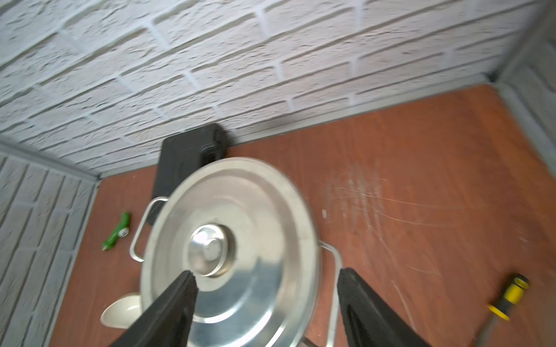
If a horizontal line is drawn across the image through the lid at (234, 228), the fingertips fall below it.
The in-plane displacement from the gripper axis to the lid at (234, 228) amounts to 5 centimeters left and 9 centimeters down.
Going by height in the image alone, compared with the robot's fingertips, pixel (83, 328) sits lower.
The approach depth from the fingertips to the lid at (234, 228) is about 13 centimeters.
